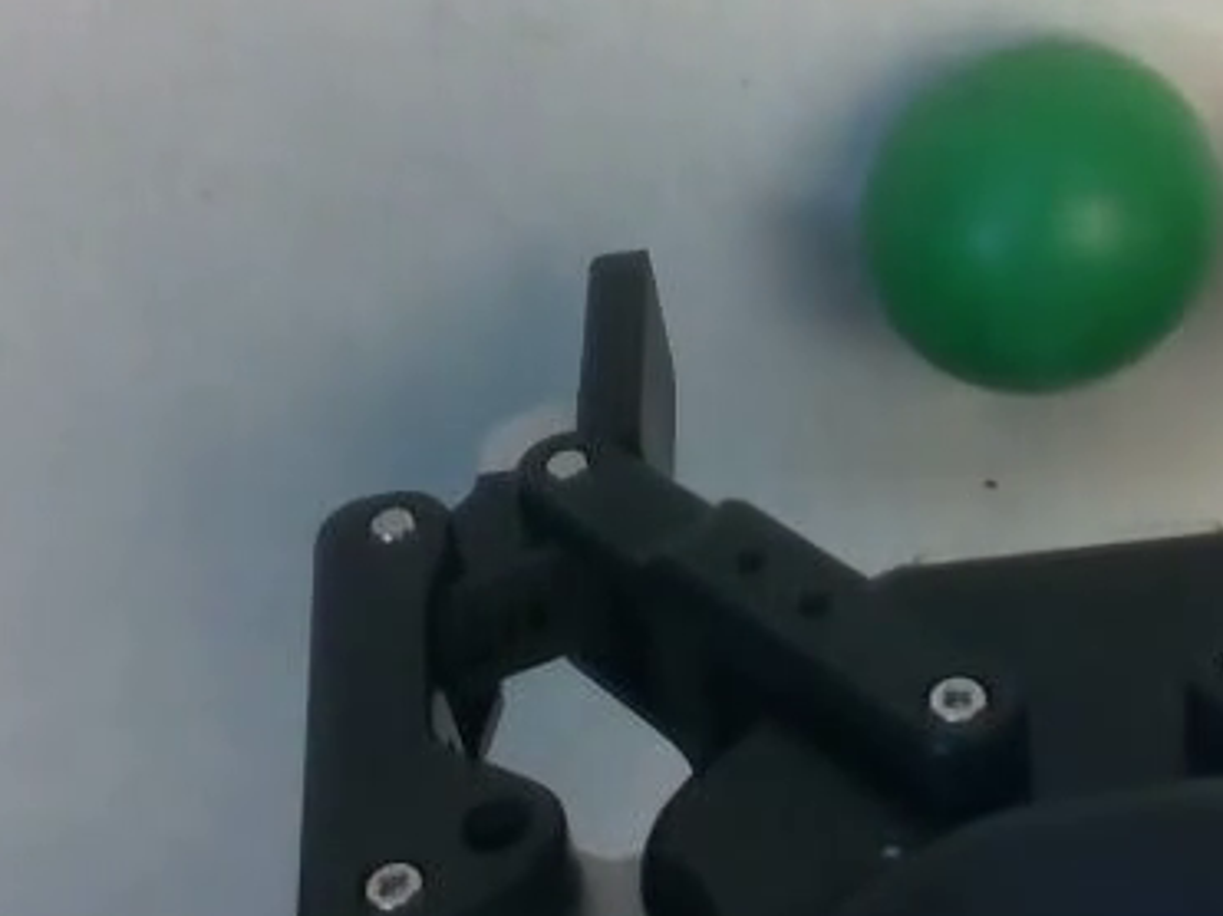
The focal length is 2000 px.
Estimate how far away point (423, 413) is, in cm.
29.8
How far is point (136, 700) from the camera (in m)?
0.338
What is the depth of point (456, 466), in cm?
30.4
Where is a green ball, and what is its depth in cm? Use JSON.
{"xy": [1043, 209], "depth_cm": 23.1}
